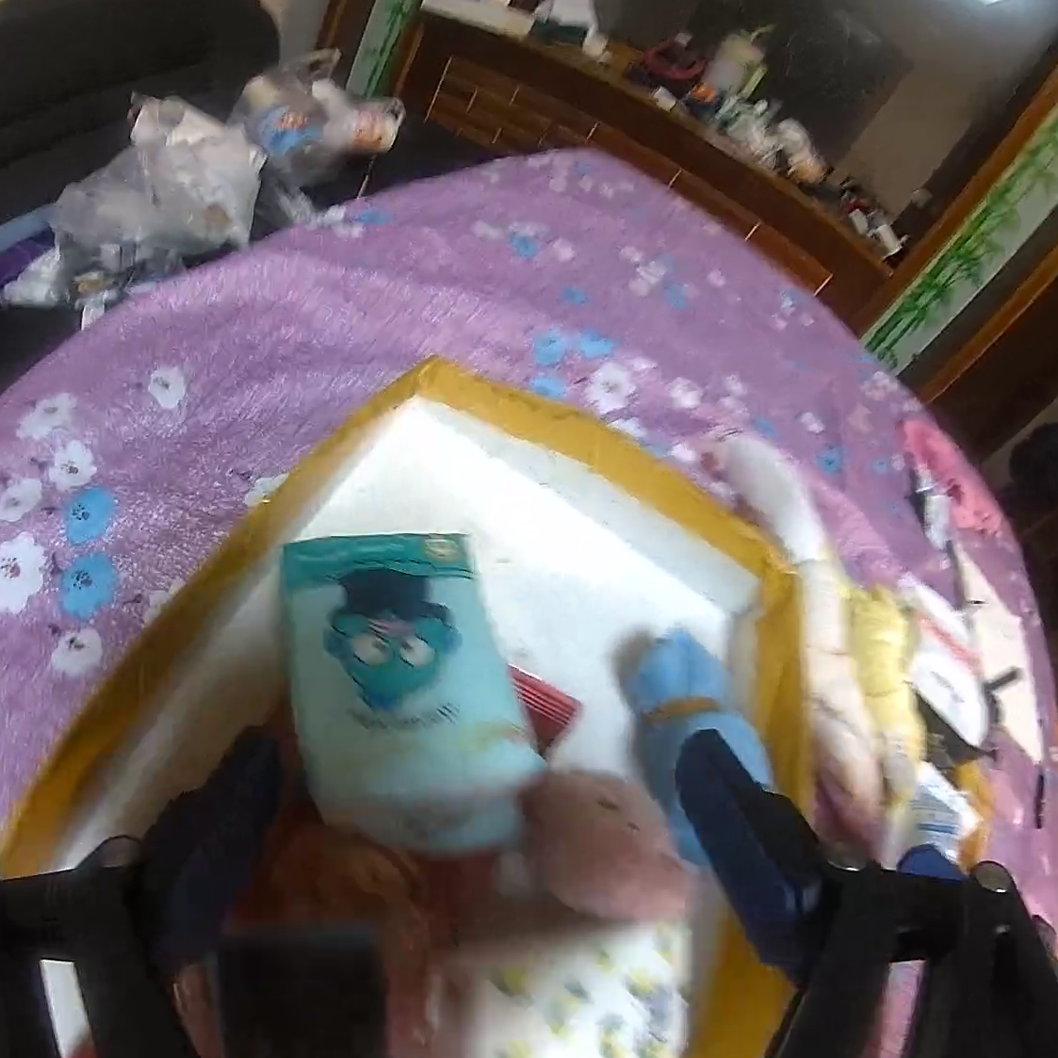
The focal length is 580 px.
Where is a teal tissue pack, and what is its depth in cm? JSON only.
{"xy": [418, 751], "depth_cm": 12.6}
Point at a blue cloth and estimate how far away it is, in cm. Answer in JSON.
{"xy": [675, 671], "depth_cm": 19.5}
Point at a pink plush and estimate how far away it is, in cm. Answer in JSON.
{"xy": [601, 849], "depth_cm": 14.1}
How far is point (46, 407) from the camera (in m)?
0.17
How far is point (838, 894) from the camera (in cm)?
6.1
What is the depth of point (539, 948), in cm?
11.6
